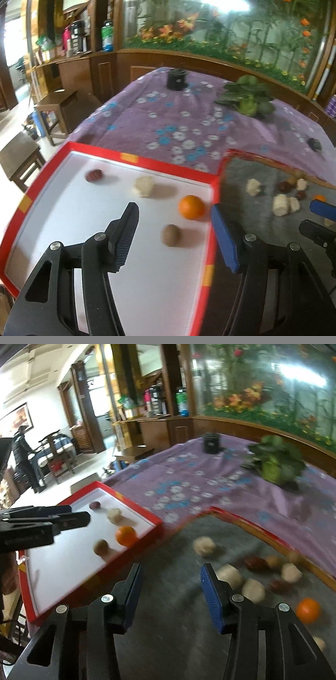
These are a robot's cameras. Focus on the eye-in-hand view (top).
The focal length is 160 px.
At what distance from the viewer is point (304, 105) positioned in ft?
3.23

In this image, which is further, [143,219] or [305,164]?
[305,164]

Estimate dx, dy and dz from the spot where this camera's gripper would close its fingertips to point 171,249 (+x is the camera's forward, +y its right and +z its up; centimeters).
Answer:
(4.0, -0.2, -6.0)

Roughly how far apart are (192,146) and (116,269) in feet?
0.86

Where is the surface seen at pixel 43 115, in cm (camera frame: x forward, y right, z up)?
(107.0, -114.4, 47.4)

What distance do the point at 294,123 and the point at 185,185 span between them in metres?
0.53

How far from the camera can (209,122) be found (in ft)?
1.17

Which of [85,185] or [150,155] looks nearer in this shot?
[85,185]

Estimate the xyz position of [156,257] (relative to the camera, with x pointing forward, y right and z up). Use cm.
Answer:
(16.2, -1.4, -10.3)

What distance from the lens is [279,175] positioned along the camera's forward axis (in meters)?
0.26

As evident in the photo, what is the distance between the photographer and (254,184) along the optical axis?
23.0 centimetres

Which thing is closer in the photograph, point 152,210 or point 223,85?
point 152,210

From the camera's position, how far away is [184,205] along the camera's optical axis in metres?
0.19

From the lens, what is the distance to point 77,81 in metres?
1.15

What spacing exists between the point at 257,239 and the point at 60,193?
250 millimetres

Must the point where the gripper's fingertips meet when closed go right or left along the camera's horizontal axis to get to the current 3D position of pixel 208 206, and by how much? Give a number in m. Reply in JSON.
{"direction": "right", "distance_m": 0.051}

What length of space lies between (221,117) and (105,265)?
39.9cm

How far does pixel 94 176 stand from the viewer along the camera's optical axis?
0.22 meters

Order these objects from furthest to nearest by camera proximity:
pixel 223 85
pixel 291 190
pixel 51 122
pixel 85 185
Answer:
pixel 51 122, pixel 223 85, pixel 291 190, pixel 85 185

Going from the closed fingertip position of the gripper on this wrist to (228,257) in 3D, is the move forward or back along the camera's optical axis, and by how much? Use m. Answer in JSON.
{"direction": "back", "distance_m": 0.060}

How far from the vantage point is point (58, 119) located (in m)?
1.26

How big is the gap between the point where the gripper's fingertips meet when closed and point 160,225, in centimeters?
7.1

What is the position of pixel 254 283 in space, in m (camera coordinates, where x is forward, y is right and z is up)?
(0.043, 0.033, -0.045)

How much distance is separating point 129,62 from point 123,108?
3.604 ft

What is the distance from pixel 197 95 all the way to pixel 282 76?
1177 millimetres

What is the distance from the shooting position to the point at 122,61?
1124 millimetres

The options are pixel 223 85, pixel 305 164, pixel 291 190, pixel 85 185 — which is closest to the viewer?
pixel 85 185
